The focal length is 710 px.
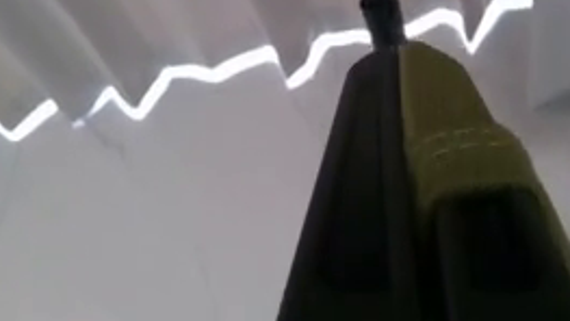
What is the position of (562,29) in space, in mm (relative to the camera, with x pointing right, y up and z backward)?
(335, 157, -818)

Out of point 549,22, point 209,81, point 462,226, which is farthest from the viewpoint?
point 209,81

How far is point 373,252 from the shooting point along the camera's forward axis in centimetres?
8.4

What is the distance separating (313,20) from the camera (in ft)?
5.200

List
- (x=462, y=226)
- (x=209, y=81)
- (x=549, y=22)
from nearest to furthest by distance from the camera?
(x=462, y=226) < (x=549, y=22) < (x=209, y=81)

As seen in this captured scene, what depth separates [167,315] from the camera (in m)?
1.388

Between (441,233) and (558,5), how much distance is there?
793 mm

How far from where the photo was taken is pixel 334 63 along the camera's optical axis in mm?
1580

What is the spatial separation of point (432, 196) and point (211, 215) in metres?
1.401

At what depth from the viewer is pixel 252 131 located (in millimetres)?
1561

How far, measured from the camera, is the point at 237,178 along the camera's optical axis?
1509 mm

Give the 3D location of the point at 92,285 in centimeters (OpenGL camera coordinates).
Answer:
(-37.7, -24.4, -147.2)

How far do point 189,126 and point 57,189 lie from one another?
0.322m

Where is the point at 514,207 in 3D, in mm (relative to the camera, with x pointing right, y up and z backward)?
(29, -6, -88)

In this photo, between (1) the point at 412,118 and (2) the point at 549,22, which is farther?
(2) the point at 549,22

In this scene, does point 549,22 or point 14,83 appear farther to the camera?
point 14,83

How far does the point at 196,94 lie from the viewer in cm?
166.5

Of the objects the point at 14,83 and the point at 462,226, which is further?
the point at 14,83

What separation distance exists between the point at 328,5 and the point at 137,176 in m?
0.564

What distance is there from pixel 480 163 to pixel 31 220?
5.321ft

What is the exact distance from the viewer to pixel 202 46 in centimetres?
164.1

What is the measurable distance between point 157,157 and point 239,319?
0.442 metres

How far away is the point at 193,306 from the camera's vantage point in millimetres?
1382
